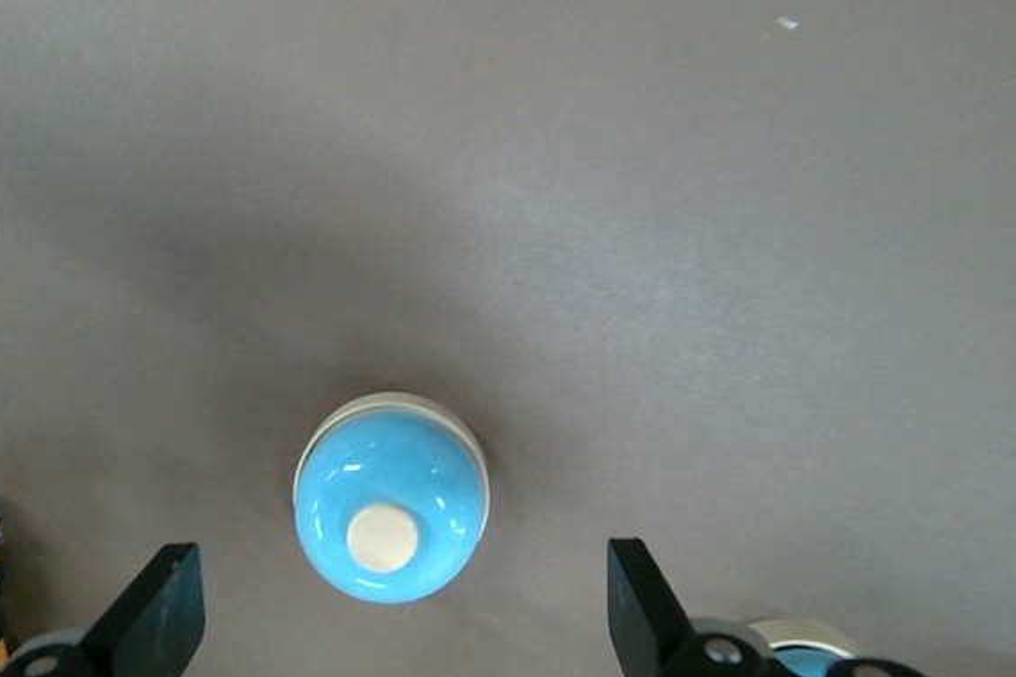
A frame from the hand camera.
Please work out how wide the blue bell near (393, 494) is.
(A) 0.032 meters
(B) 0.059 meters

B

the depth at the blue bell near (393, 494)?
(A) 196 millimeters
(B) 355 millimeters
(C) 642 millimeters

A

